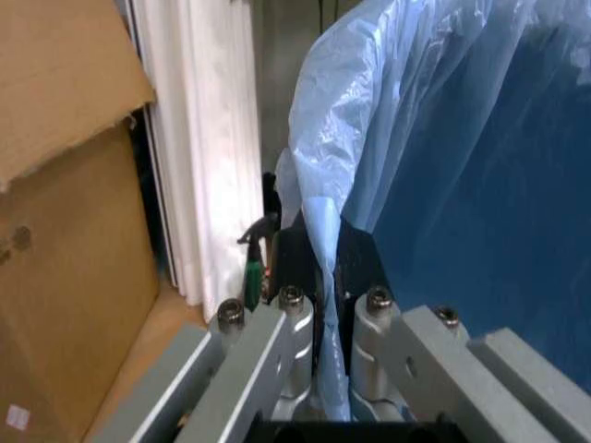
Of pixel (189, 68) and pixel (545, 25), which is a longer way from the camera?
Of pixel (189, 68) and pixel (545, 25), the one with the larger depth is pixel (189, 68).
What is the depth value of pixel (242, 282)?
The camera depth at pixel (242, 282) is 75.7 cm.
I'd like the distance from the camera to pixel (314, 235).
From where the picture was taken, pixel (314, 235) is about 10.0 cm away.
Distance of pixel (577, 319) from the lens?
From the viewpoint of this photo, pixel (577, 319) is 20.0 cm away.
For this image, determine the depth of pixel (500, 163).
Pixel (500, 163) sits 19.8 cm from the camera.
